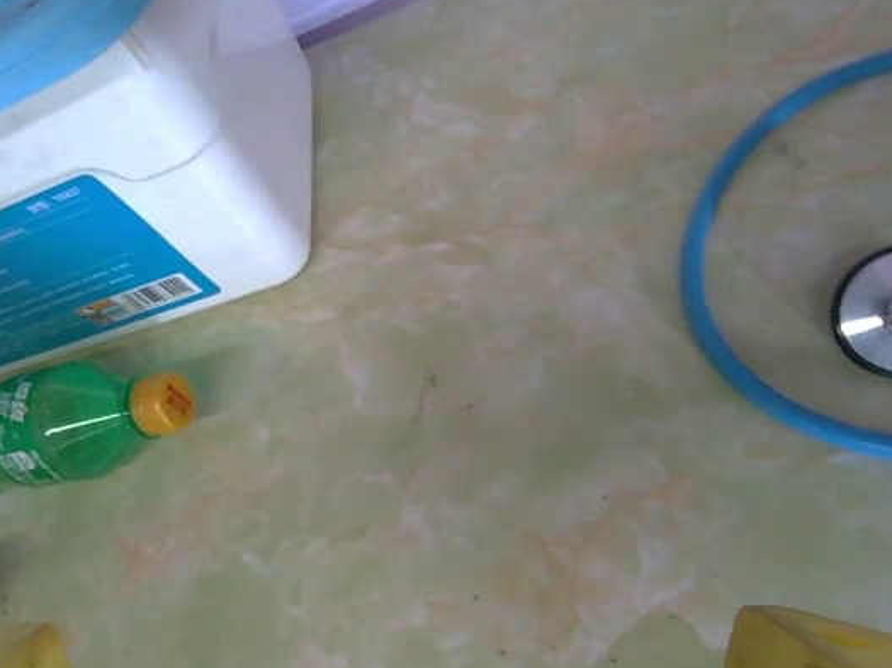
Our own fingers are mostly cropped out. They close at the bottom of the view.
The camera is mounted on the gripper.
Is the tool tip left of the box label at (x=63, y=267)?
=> nope
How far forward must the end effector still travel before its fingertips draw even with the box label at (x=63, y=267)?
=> 261 mm.
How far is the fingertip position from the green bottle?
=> I'd put it at 274 mm.
